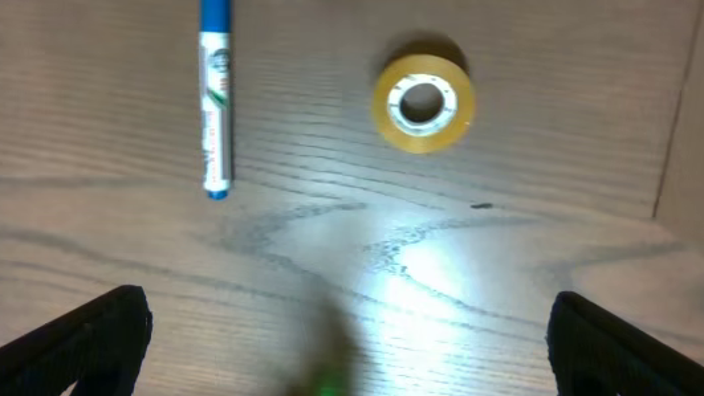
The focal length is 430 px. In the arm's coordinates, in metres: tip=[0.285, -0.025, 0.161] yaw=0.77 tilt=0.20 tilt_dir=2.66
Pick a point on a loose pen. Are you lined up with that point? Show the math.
Loose pen: pixel (215, 77)
Going straight down, the gripper lands at: (362, 140)
Gap right in the picture ~ -0.085 m
Gap up in the picture ~ 0.038 m
Picture right, in the arm's axes = (cos(yaw), sin(yaw)) = (cos(0.77), sin(0.77)) = (0.718, 0.696)
Picture up, in the arm's axes = (-sin(yaw), cos(yaw)) = (-0.696, 0.718)
Move = gap right * picture right + gap up * picture up = -0.085 * (0.718, 0.696) + 0.038 * (-0.696, 0.718) = (-0.087, -0.032) m
New position = tip + move = (0.285, -0.025) + (-0.087, -0.032) = (0.198, -0.057) m
Length of the move = sqrt((-0.087)**2 + (-0.032)**2) = 0.093 m
Lined up (within 0.02 m)? 0.093 >= 0.02, so no
